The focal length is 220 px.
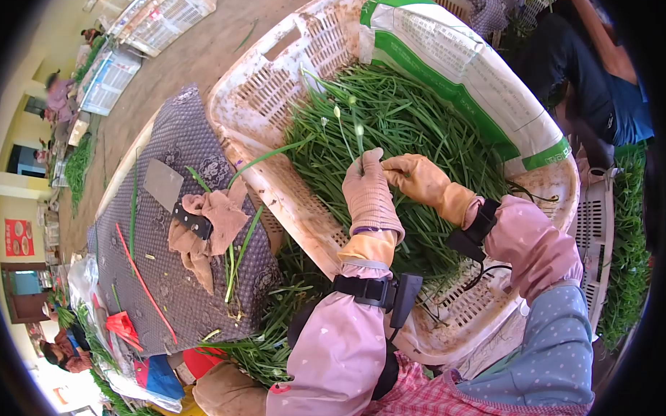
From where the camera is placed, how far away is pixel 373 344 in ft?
0.65

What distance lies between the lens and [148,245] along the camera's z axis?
1.130 feet

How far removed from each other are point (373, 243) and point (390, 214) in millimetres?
42

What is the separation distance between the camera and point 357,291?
0.23 meters

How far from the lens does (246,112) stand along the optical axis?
45.7 cm

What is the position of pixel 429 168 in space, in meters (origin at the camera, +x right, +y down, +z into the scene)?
(0.149, -0.059, 0.318)

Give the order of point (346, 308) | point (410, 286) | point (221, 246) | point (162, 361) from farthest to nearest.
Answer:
point (162, 361), point (221, 246), point (410, 286), point (346, 308)

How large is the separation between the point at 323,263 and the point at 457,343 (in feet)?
0.88

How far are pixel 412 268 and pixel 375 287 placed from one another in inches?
11.59

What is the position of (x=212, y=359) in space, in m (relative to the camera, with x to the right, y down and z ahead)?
(-0.396, 0.519, 0.539)

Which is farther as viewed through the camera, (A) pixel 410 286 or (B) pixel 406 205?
(B) pixel 406 205

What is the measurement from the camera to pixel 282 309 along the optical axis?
405 mm

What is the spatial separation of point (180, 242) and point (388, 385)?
1.330ft

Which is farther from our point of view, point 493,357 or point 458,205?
point 493,357

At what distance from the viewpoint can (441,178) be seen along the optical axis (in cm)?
31.6

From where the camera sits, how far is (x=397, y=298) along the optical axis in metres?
0.24

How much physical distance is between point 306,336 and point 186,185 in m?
0.31

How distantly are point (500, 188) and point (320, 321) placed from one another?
20.33 inches

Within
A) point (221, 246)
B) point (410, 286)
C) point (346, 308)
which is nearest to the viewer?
point (346, 308)

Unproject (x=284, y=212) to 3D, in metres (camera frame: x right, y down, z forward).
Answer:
(-0.069, 0.006, 0.316)

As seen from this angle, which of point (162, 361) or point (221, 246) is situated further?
point (162, 361)

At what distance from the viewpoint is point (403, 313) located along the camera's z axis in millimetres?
237

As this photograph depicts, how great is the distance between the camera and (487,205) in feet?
0.87
